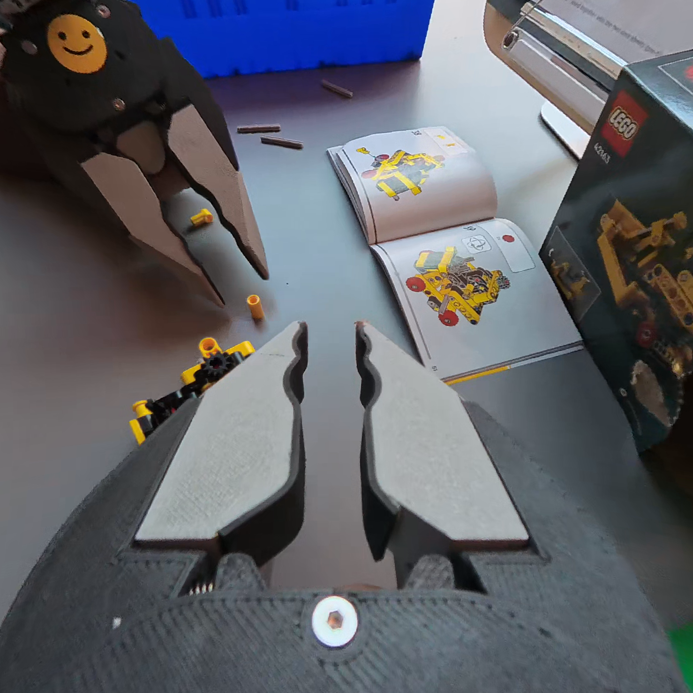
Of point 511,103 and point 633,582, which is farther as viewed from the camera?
point 511,103

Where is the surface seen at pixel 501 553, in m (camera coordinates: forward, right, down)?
(0.062, 0.026, 0.034)

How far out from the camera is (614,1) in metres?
0.25

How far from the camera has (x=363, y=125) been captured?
36.1 cm

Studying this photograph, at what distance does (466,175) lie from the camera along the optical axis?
0.947ft

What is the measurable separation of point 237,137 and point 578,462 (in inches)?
14.56

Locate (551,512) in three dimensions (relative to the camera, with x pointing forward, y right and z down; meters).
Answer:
(0.069, 0.037, 0.030)

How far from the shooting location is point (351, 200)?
299 mm

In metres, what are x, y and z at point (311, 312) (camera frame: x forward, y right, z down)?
(0.252, -0.024, -0.022)

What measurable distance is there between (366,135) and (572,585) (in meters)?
0.37

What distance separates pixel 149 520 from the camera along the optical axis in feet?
0.21

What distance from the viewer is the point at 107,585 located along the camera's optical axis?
54mm

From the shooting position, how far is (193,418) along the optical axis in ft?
0.28

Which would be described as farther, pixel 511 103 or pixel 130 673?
pixel 511 103

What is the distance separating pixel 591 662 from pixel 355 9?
482mm

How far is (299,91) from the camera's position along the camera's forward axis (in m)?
0.39

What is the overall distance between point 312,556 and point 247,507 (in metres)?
0.13

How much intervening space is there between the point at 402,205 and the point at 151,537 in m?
0.27

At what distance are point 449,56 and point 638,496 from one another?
452 mm

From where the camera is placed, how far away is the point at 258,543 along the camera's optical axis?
66 millimetres
